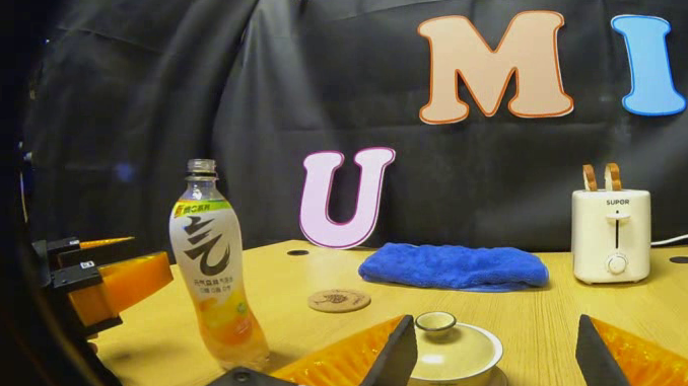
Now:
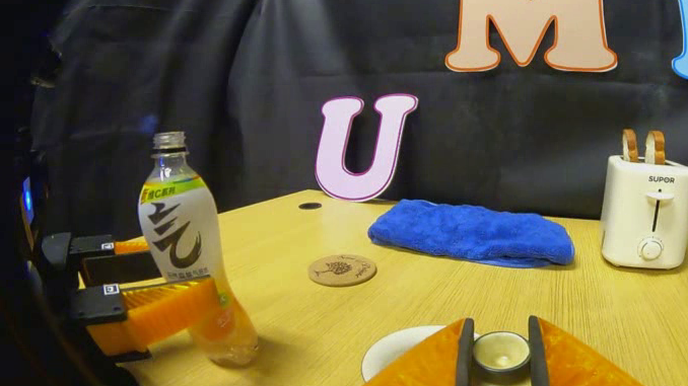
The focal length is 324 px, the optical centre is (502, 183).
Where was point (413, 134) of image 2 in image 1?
[392, 185]
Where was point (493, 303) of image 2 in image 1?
[480, 320]
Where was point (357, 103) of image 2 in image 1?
[338, 157]
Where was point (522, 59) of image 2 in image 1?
[488, 109]
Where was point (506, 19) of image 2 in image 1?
[473, 73]
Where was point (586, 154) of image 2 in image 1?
[552, 192]
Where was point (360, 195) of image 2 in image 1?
[344, 242]
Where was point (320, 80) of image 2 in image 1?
[300, 134]
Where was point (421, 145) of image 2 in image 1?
[400, 195]
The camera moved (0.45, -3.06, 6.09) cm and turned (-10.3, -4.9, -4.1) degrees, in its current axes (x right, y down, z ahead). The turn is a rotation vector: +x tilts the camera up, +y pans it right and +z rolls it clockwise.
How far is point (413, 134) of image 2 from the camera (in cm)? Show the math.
Match in image 1: (392, 185)
Lens distortion: too large to triangulate
Depth by eye ≈ 78.4 cm
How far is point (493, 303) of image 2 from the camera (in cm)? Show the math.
Match in image 1: (480, 320)
Lens distortion: too large to triangulate
Depth by eye ≈ 35.0 cm
